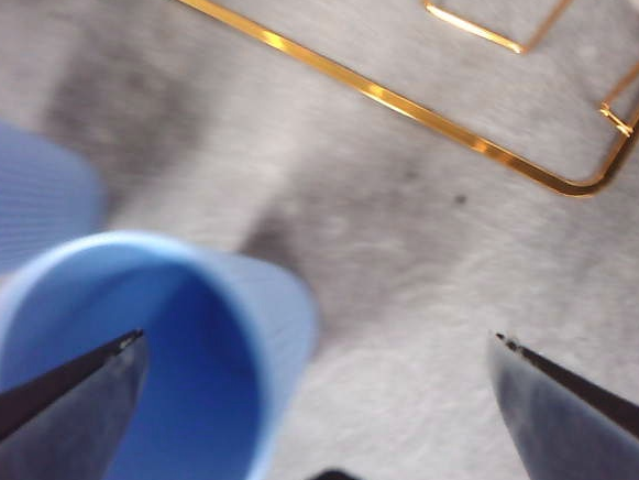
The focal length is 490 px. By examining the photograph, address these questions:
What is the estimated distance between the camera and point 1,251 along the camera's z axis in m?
0.186

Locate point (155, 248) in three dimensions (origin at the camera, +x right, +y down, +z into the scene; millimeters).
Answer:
(-52, 3, 158)

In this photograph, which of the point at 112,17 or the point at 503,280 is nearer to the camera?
the point at 503,280

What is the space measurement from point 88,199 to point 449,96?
6.56 inches

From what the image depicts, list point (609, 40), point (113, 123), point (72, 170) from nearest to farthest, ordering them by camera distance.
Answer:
point (609, 40), point (72, 170), point (113, 123)

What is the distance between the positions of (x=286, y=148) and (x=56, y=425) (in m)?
0.159

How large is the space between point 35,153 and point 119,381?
0.128 meters

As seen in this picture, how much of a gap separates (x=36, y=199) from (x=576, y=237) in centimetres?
21.5

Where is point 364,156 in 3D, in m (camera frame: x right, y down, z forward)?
(0.020, -0.037, 0.219)

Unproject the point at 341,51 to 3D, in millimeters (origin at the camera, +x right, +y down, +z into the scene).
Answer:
(10, -84, 221)

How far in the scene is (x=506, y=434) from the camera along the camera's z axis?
0.208 meters

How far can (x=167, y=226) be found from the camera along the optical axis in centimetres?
23.8

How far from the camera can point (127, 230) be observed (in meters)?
0.242

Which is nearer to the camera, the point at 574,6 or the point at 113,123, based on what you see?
the point at 574,6

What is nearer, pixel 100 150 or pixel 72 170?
pixel 72 170

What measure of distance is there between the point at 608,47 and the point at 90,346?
220 mm

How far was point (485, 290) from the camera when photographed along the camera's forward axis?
0.209 meters

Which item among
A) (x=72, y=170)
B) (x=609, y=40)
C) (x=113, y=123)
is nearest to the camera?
(x=609, y=40)

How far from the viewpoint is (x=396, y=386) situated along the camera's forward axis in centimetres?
21.7

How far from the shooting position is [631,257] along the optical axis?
0.649 ft

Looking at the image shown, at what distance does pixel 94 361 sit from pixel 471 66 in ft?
0.596

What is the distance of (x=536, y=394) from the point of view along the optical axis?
110mm

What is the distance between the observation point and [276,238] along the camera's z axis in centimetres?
22.7
